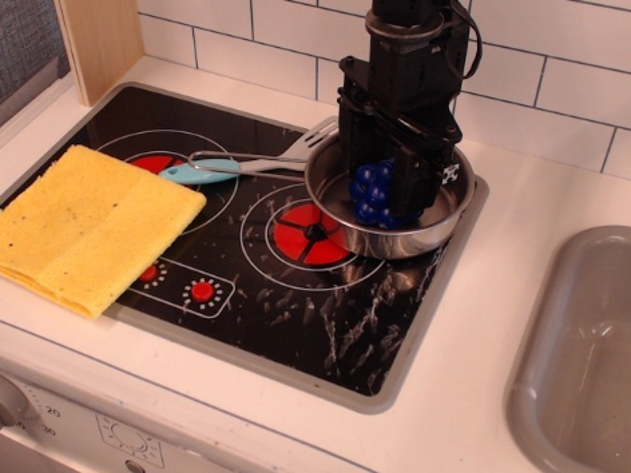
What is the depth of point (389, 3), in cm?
40.5
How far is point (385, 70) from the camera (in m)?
0.43
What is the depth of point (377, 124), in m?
0.47
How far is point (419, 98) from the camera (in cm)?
43.8
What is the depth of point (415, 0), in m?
0.40
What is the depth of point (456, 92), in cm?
45.0
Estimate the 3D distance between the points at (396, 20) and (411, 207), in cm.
10.9
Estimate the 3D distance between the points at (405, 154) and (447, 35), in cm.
6.5
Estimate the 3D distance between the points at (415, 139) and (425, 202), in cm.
4.3
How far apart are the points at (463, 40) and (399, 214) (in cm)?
10.1
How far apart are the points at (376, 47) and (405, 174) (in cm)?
6.9
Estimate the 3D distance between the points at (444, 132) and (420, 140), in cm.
1.8
